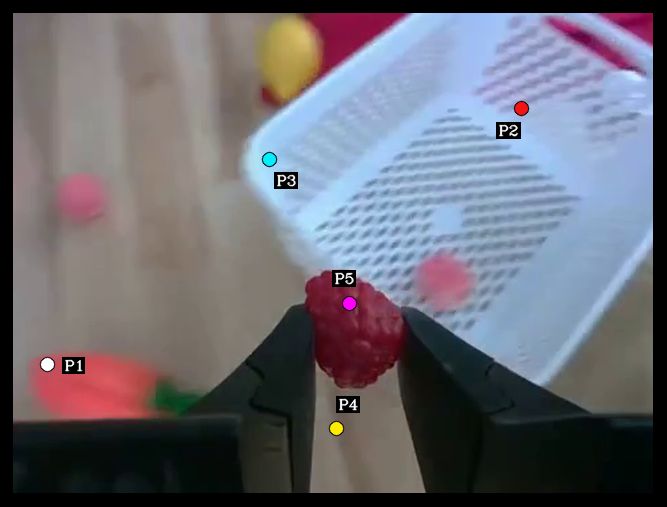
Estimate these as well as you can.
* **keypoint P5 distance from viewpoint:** 0.100 m
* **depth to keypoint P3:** 0.193 m
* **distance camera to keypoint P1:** 0.198 m
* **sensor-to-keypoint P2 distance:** 0.280 m
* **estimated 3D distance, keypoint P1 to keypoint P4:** 0.141 m
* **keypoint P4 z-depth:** 0.219 m
